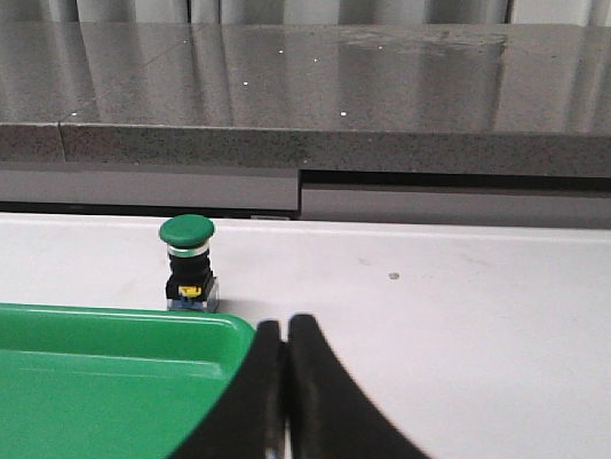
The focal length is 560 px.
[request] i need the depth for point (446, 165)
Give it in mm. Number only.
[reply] 514
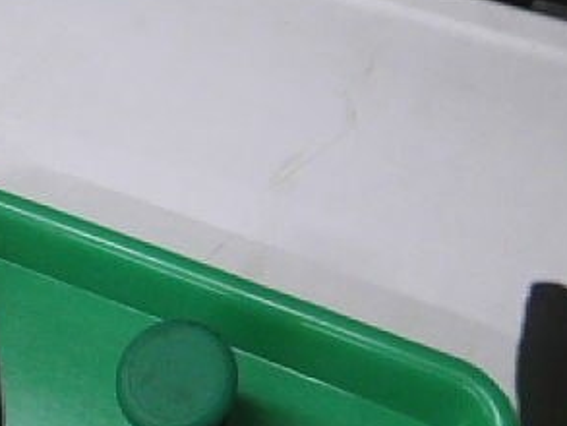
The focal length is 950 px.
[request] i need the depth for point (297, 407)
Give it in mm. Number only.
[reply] 380
